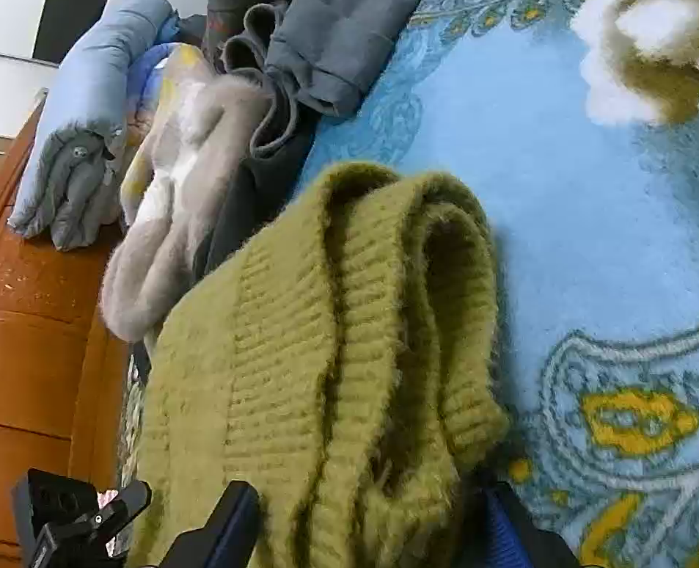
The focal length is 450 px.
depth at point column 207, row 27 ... 39.5 cm.
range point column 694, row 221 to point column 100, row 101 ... 105.2 cm.
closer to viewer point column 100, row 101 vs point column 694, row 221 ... Point column 694, row 221.
